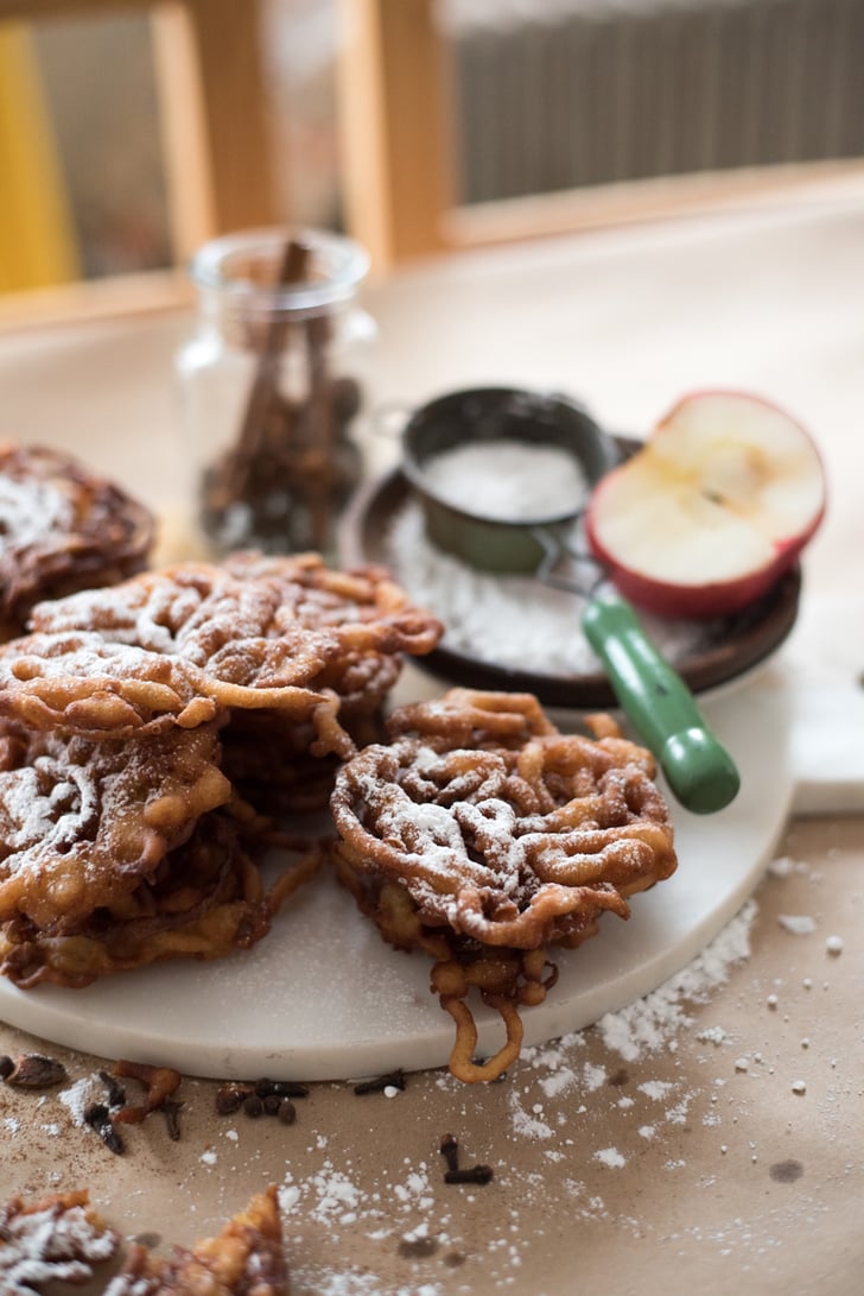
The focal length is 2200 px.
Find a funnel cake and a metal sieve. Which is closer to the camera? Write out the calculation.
Funnel cake: pixel (497, 845), depth ≈ 55.6 cm
Metal sieve: pixel (547, 555), depth ≈ 67.3 cm
Comparison: 55.6 < 67.3
Closer: funnel cake
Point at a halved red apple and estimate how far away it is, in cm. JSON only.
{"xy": [710, 506], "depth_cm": 67.1}
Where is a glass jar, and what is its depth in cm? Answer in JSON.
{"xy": [277, 387], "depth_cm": 71.8}
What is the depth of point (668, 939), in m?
0.584
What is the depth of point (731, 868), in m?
0.606
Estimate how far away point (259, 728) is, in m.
0.593
